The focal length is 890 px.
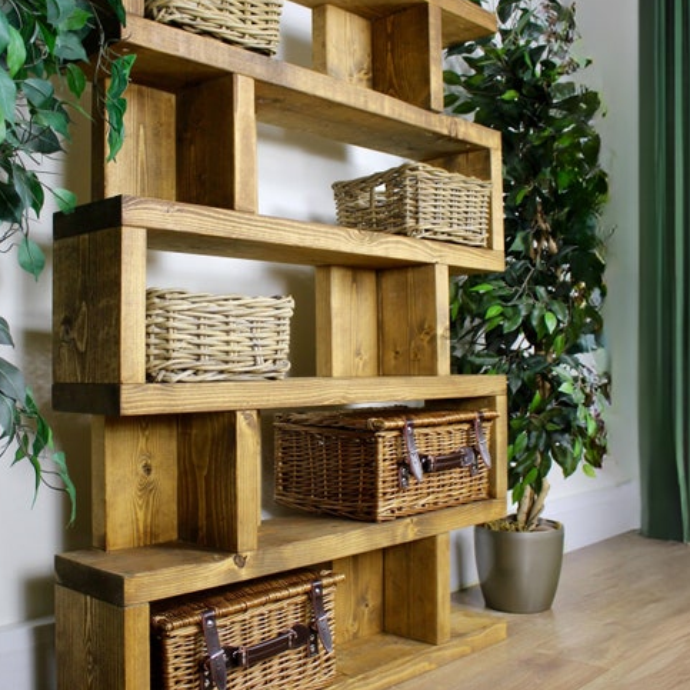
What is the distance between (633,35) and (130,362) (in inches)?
106

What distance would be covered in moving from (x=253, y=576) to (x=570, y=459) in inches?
40.7

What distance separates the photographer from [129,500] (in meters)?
1.56

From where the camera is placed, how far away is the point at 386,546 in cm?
181

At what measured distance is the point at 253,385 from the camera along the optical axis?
151cm

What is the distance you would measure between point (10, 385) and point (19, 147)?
1.01 ft

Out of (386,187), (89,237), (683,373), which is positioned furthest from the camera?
(683,373)

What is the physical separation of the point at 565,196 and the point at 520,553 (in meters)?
0.95

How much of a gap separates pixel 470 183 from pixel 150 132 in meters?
0.73

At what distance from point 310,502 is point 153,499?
38 centimetres

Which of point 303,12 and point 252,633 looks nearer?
point 252,633

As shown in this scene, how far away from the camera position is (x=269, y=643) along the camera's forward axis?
152 centimetres

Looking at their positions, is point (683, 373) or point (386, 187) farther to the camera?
point (683, 373)

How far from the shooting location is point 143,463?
5.21 ft

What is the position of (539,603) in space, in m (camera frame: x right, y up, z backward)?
(0.48, -0.63, -2.19)

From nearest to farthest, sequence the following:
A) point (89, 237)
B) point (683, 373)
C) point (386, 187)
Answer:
point (89, 237), point (386, 187), point (683, 373)

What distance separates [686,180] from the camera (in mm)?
3025

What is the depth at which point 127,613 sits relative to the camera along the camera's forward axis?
1.33 m

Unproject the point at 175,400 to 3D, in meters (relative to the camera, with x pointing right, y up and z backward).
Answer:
(-0.27, -0.09, -1.40)

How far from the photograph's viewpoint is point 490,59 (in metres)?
2.31

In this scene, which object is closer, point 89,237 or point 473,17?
point 89,237

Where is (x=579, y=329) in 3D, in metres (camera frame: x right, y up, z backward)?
(0.63, 0.04, -2.37)

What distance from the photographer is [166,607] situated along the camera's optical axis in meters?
1.49
